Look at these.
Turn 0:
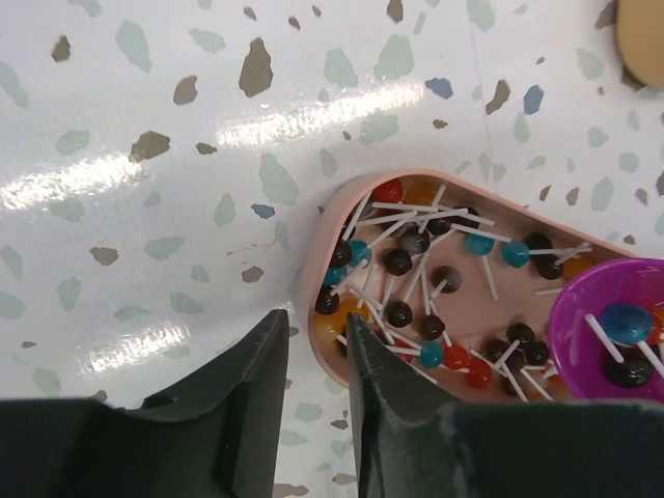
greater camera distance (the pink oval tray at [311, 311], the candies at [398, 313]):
the candies
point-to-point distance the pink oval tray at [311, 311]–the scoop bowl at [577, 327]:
94 mm
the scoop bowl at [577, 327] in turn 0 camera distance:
129 mm
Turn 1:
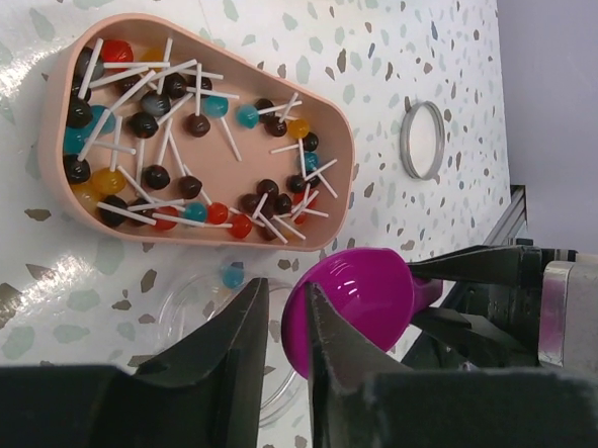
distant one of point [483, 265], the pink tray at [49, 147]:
point [483, 265]
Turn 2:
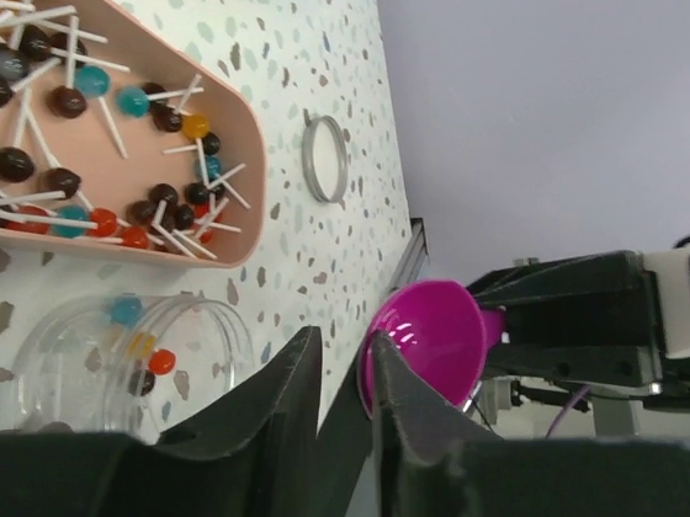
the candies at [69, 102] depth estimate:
209 mm
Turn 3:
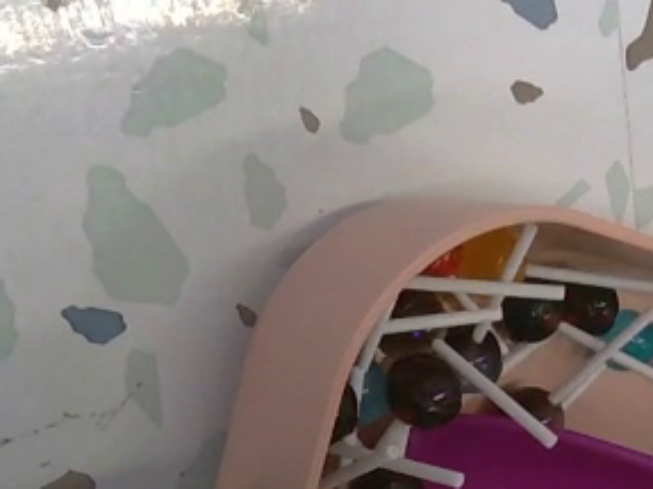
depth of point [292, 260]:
172 mm
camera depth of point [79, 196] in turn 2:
221 mm
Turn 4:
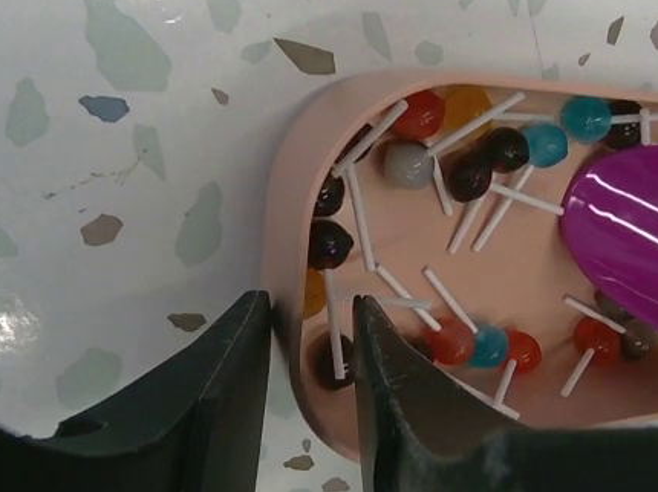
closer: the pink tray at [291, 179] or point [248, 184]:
the pink tray at [291, 179]
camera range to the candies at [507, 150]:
170 mm
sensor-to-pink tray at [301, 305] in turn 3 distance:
153 mm
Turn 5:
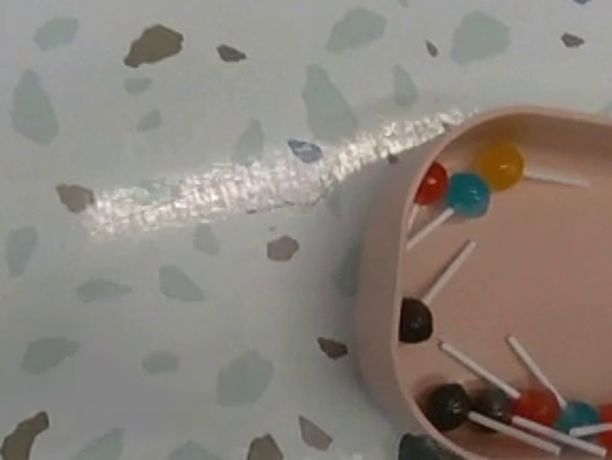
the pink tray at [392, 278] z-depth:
236 mm
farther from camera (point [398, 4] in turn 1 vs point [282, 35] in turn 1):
point [398, 4] in turn 1
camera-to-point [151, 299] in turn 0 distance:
189 mm
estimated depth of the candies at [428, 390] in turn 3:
171 mm
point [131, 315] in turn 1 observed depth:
226 mm
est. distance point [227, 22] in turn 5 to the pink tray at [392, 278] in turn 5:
96 mm
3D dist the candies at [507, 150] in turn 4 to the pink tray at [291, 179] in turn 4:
68 mm
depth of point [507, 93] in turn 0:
215 mm
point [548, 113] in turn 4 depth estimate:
183 mm
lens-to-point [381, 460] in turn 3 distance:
174 mm
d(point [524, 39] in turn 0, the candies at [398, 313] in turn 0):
159 mm
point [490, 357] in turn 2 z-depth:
281 mm
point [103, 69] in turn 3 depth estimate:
152 mm
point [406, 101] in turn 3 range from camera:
179 mm
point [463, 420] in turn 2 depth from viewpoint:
76 mm
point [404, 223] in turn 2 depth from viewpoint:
765 mm
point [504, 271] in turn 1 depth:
204 mm
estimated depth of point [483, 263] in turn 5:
275 mm
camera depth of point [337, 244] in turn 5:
267 mm
